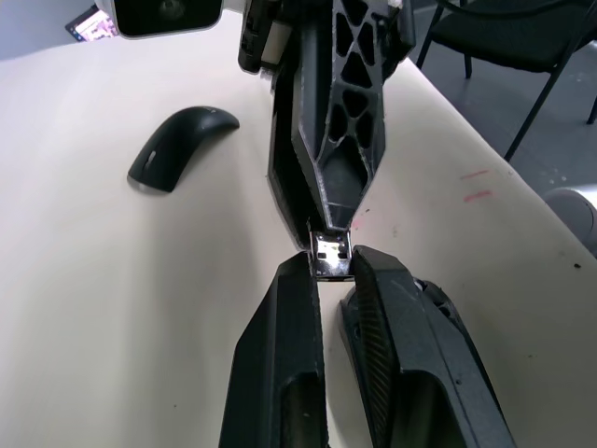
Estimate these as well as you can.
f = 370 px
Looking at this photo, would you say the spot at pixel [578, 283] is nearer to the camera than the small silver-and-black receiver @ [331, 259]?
No

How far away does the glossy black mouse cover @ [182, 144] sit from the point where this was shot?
32.4 centimeters

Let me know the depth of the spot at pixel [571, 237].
22.0 centimeters

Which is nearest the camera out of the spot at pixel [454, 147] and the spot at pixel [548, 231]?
The spot at pixel [548, 231]

